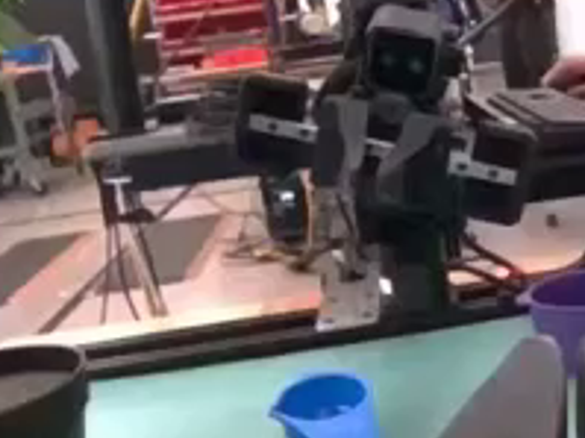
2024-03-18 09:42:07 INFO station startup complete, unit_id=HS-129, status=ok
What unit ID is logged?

The logged unit ID is HS-129.

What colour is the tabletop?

Pale green

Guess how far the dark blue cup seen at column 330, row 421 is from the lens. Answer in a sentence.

In camera coordinates, the dark blue cup seen at column 330, row 421 has a depth of 564mm.

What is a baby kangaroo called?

A joey

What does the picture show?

It shows a tabletop with several containers, facing a dark robot in a room full of equipment.

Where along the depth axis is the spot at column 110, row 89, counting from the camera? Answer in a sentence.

From the lens, the spot at column 110, row 89 is about 1225mm away.

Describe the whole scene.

A pale green tabletop in the foreground holds a few containers, including a blue one with a spout. Beyond its dark edge stands a black and grey robot with a boxy head, in a cluttered workshop-like space. Stands, cables and other equipment are spread over the floor behind.

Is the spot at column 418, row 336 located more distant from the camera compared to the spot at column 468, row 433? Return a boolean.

True

